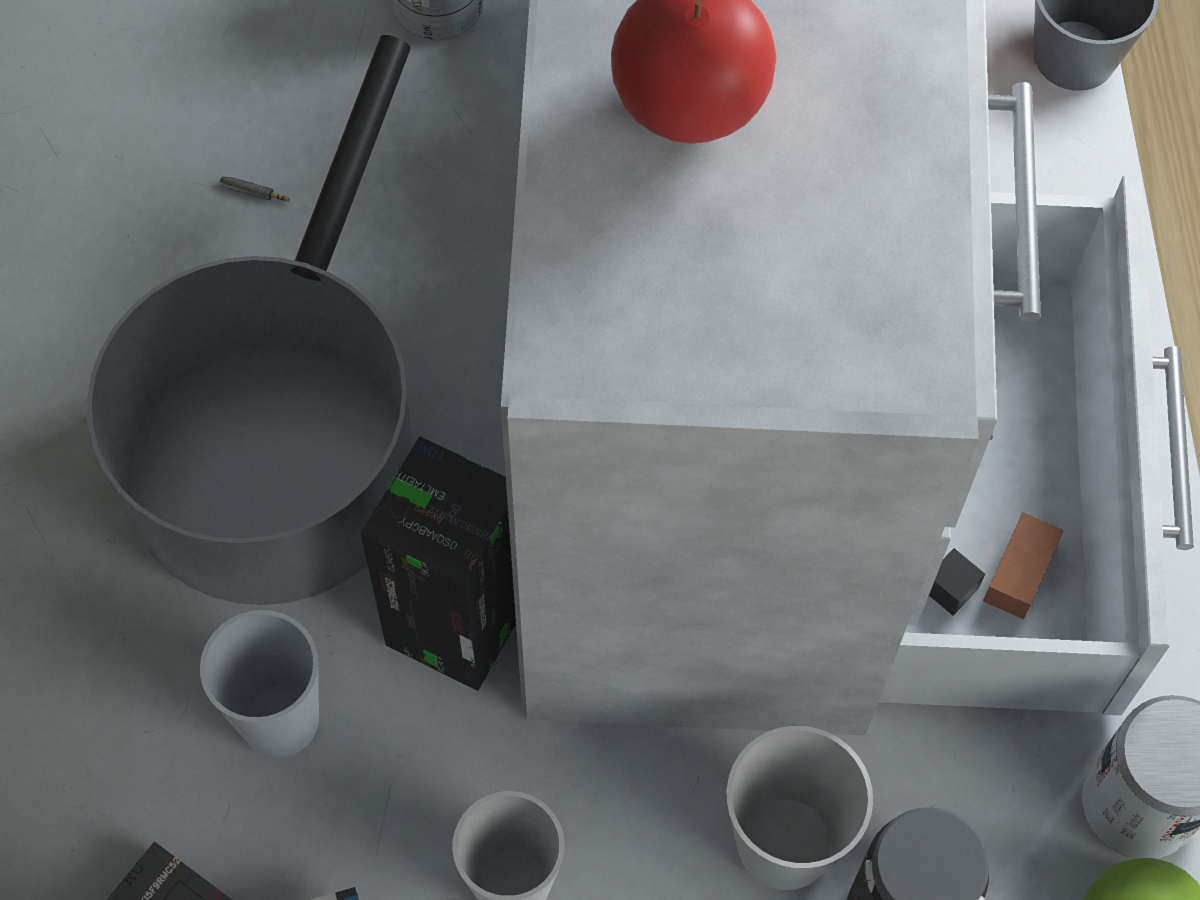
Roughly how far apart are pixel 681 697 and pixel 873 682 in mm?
122

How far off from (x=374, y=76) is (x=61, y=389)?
12.03 inches

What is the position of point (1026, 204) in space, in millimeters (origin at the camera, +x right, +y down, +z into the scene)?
(222, -128, 1192)

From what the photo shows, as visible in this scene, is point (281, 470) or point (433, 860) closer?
point (433, 860)

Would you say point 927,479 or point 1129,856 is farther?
point 1129,856

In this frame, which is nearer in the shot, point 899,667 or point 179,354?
point 899,667

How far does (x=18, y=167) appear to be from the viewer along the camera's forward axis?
5.368 feet

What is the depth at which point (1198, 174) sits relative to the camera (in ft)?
7.918

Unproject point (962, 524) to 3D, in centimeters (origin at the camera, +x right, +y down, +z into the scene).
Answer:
(24.0, 4.9, 151.2)

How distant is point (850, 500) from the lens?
1.125m

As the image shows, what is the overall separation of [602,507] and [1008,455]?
1.553ft

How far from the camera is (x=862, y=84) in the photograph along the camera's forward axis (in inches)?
44.64

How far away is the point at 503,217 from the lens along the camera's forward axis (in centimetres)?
162.3

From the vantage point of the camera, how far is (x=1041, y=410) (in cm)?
154.8

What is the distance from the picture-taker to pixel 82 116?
1.654m

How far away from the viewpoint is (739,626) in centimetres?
129.4

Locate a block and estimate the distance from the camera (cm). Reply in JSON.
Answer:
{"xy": [1023, 565], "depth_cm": 147.2}

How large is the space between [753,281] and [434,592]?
0.347m
